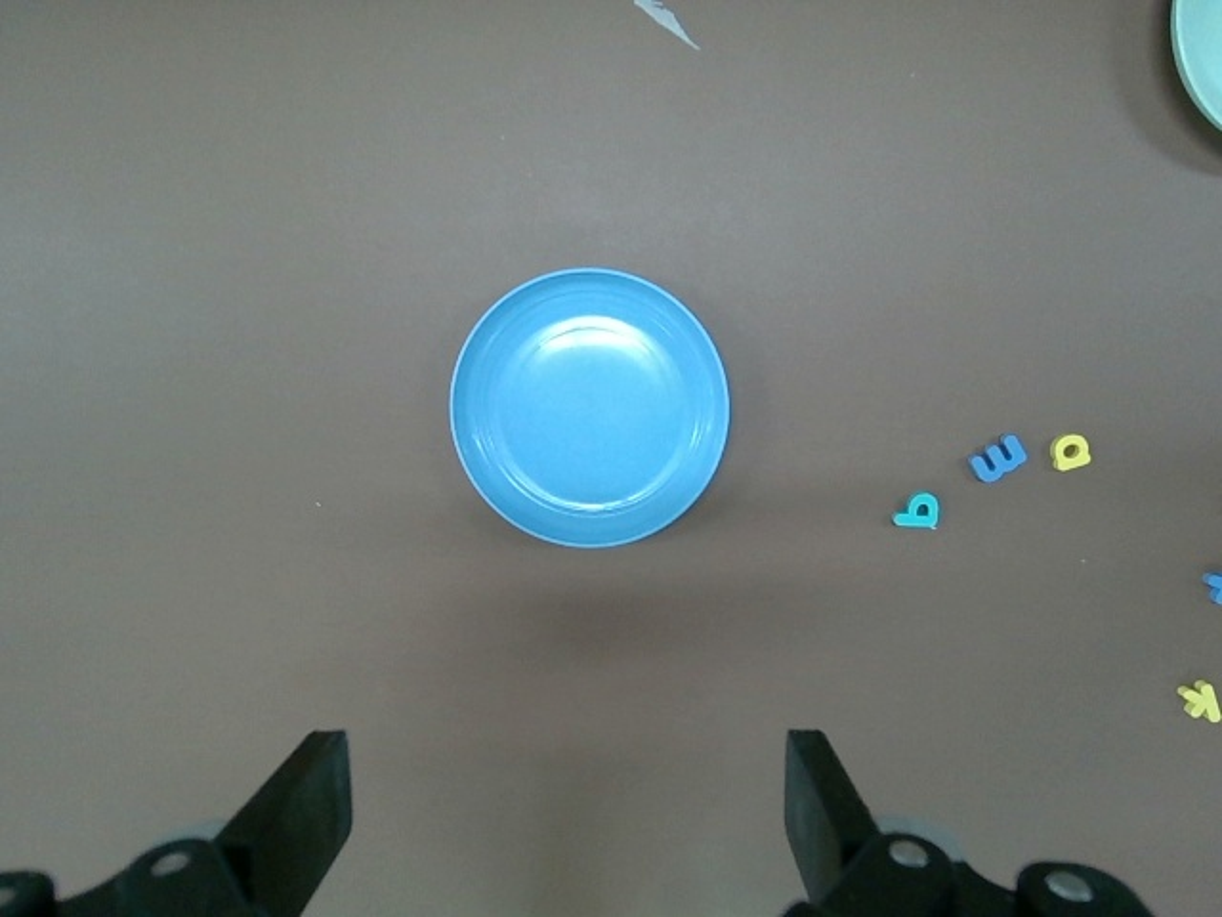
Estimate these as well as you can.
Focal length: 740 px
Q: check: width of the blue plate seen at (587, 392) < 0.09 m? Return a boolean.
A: false
